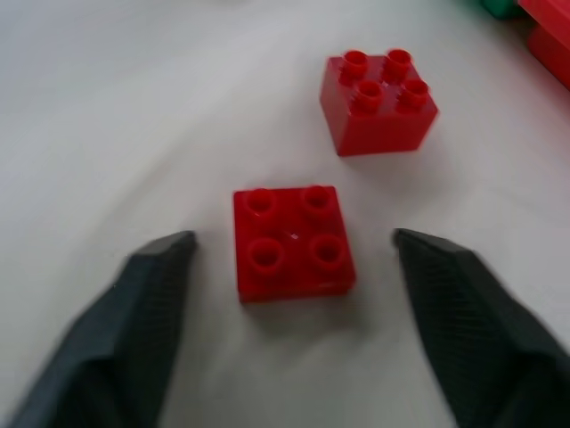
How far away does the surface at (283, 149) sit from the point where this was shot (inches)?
around 4.8 inches
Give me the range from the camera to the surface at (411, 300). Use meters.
around 0.094 meters
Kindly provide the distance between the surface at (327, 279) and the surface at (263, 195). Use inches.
around 1.1 inches
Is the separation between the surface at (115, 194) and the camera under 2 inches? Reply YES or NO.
NO
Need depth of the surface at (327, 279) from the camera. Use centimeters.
around 8.8 centimeters
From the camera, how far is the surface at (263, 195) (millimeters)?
around 97 millimeters
